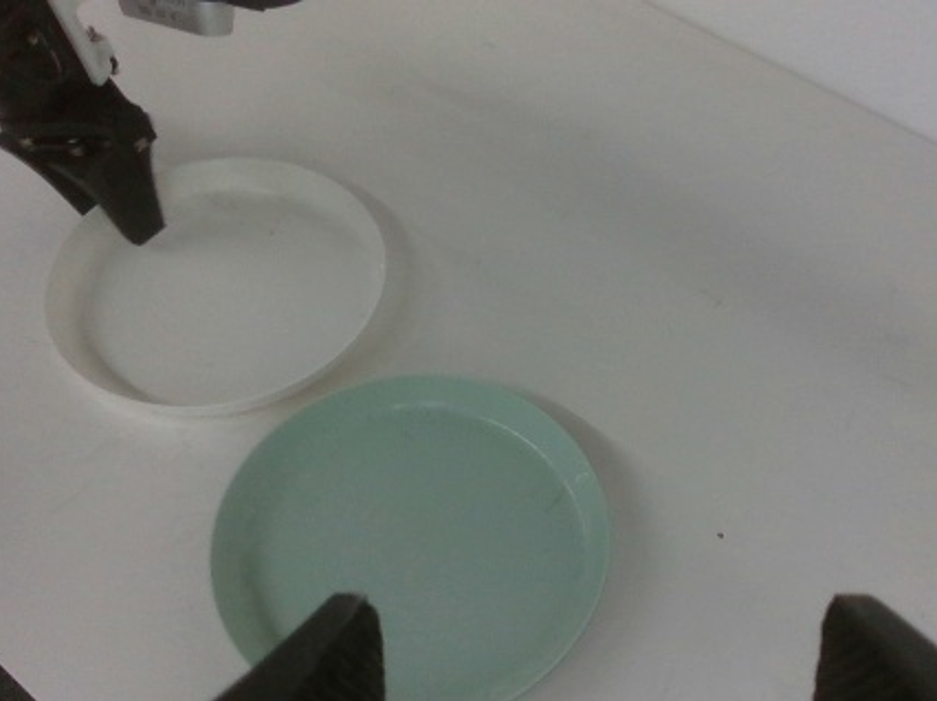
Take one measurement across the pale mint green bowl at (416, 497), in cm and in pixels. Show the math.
Physical span: about 18.3 cm
Edge pixels: (245, 463), (585, 623)
Span in the image = sqrt((585 - 245)^2 + (623 - 463)^2) = 376 px
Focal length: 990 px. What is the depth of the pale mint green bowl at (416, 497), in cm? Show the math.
Depth = focal length * physical span / span in the image = 990 * 18.3 / 376 = 48.2 cm
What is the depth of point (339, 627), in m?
0.102
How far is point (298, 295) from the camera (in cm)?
57.2
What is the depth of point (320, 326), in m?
0.559
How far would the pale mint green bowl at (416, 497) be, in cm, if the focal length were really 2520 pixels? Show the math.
Depth = focal length * physical span / span in the image = 2520 * 18.3 / 376 = 122.6 cm
